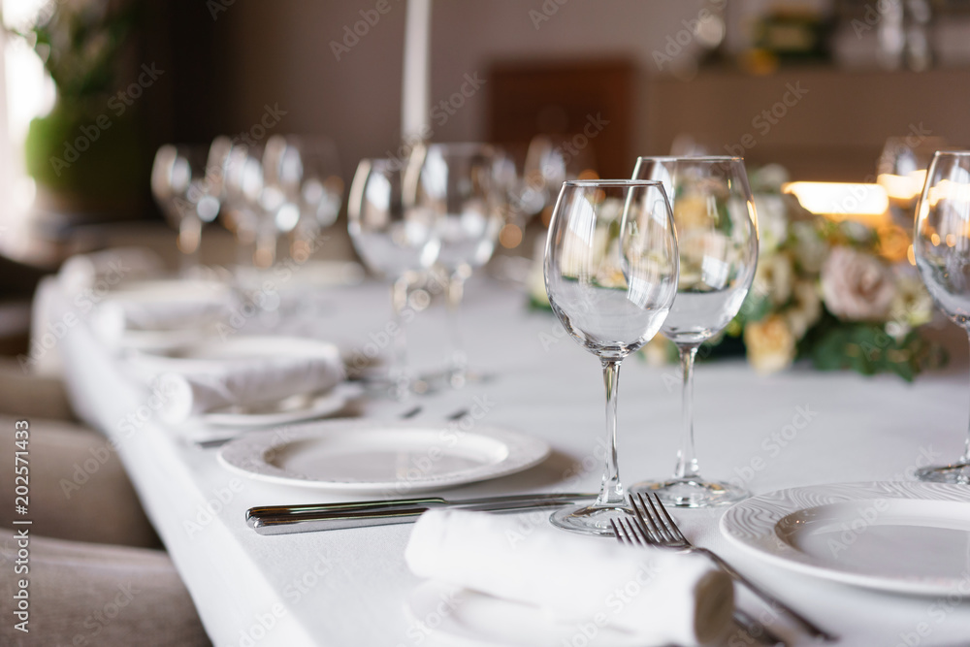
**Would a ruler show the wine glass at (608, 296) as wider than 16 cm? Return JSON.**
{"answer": false}

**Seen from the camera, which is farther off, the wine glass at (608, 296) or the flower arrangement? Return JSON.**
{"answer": "flower arrangement"}

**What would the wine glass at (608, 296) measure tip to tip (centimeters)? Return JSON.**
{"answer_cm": 20.9}

